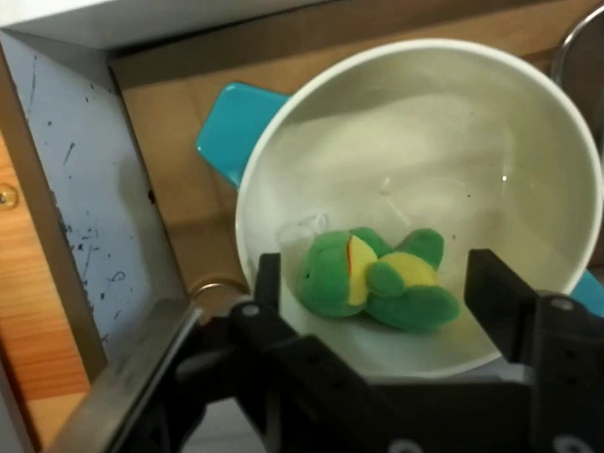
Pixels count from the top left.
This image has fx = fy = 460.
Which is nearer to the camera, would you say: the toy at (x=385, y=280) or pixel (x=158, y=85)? toy at (x=385, y=280)
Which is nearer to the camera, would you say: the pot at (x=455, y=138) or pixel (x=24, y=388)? pixel (x=24, y=388)
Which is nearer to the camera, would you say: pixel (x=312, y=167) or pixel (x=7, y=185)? pixel (x=7, y=185)
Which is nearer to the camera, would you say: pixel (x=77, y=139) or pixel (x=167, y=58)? pixel (x=77, y=139)
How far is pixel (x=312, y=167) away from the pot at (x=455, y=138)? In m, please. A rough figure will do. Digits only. 0.06
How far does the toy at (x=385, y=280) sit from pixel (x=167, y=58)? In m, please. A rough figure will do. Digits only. 0.13
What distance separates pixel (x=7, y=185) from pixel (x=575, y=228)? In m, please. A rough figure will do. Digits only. 0.18
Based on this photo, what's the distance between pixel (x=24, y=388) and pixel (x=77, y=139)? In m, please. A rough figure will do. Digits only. 0.09
